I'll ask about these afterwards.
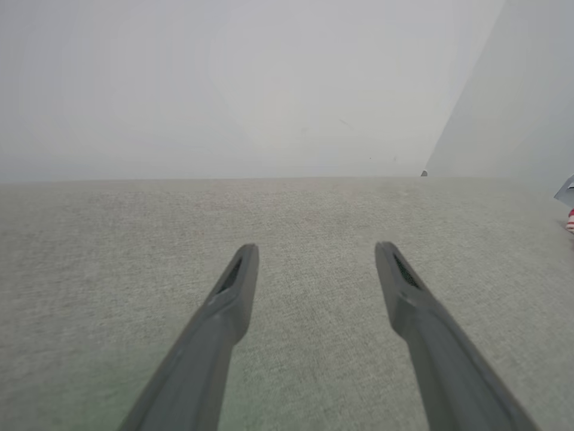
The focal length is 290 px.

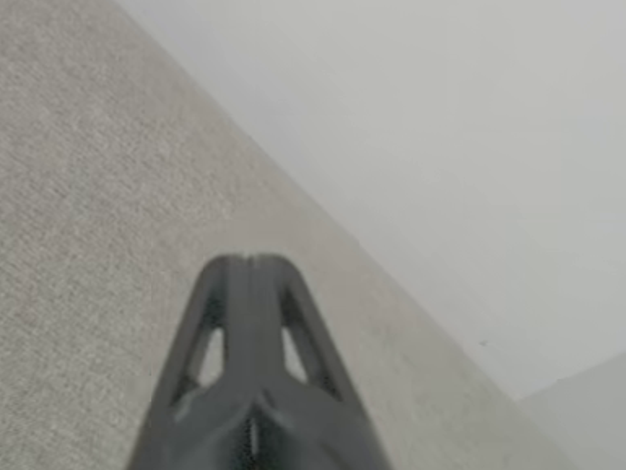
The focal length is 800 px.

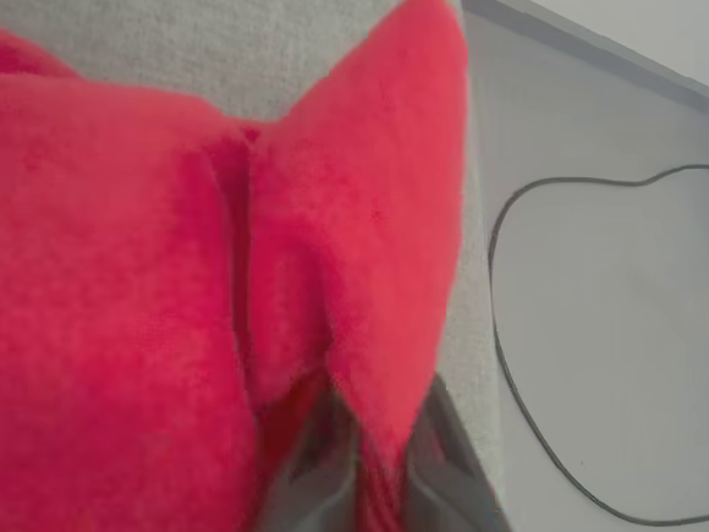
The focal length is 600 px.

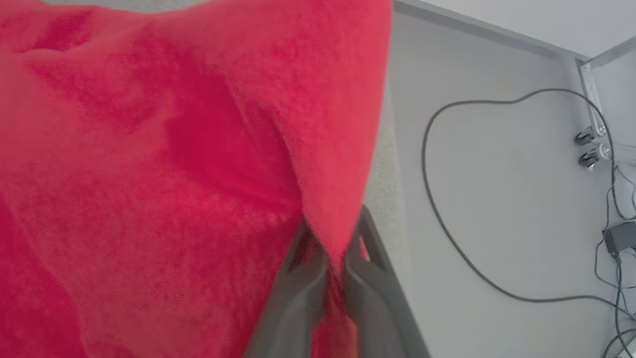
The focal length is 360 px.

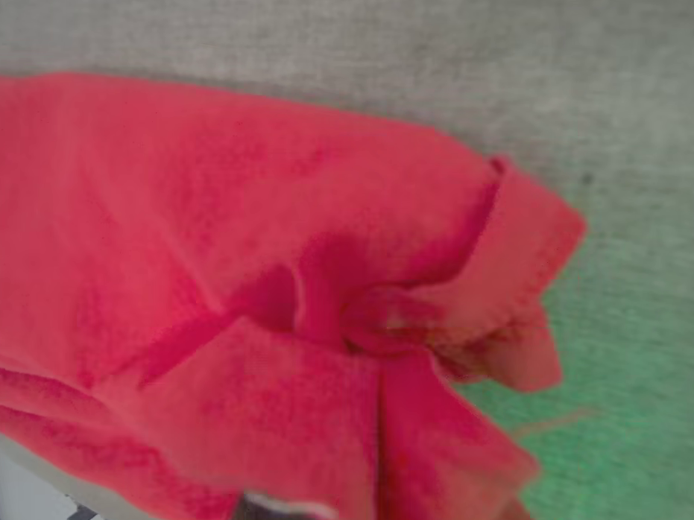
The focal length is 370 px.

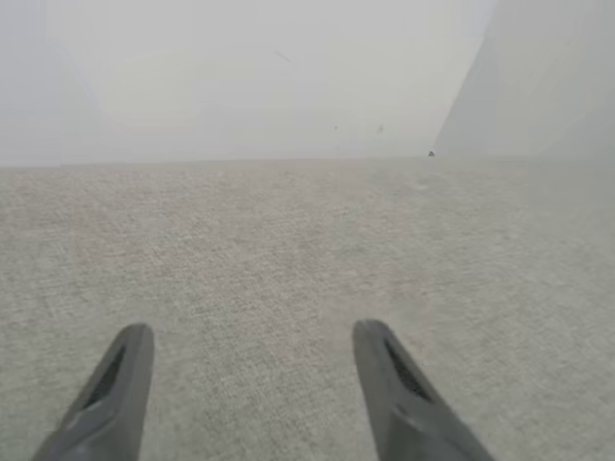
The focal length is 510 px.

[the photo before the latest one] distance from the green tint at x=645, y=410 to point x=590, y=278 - 0.029 m.
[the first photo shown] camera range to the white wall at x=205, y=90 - 0.400 m.
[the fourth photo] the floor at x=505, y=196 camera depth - 0.623 m.
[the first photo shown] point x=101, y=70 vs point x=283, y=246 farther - Point x=101, y=70.
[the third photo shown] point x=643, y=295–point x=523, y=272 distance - 0.167 m.
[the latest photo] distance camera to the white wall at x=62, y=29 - 0.350 m.
